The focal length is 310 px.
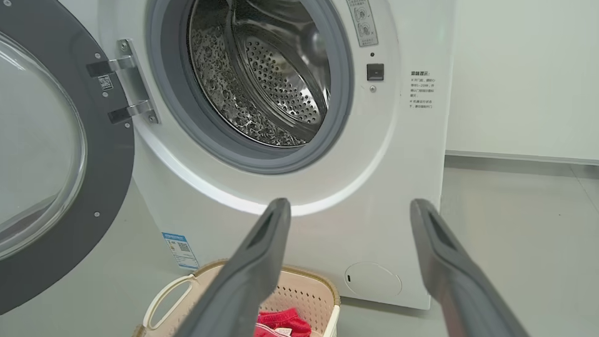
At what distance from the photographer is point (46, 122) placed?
44.4cm

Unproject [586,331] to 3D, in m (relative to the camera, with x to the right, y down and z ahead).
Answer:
(0.527, 0.297, 0.458)

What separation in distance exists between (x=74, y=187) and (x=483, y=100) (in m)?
1.02

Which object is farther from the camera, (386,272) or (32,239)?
(386,272)

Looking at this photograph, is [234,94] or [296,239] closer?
[296,239]

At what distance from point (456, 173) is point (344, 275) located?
2.280ft

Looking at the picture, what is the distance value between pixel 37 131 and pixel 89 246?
7.15 inches

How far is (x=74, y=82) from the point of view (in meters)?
0.47

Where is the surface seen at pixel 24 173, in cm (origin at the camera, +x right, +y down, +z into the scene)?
(-34.9, 0.7, 42.2)

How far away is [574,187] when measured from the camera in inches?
33.29

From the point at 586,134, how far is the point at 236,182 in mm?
1013

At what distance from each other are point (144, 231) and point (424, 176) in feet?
2.96

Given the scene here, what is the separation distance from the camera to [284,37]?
0.85 metres

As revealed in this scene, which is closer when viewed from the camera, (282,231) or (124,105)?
(282,231)

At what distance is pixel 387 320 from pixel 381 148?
1.196 ft

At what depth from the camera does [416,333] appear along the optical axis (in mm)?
531

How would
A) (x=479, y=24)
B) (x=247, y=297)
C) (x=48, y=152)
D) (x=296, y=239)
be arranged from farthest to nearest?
(x=479, y=24), (x=296, y=239), (x=48, y=152), (x=247, y=297)

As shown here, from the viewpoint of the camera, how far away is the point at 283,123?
0.94 m

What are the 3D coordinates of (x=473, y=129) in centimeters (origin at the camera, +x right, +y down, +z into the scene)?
(56.6, -13.3, 95.5)

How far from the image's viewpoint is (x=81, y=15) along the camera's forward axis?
52.6 cm

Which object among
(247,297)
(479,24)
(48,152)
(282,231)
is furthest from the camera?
(479,24)

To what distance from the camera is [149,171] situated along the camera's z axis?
0.63 metres

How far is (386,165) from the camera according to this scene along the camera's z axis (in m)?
0.43
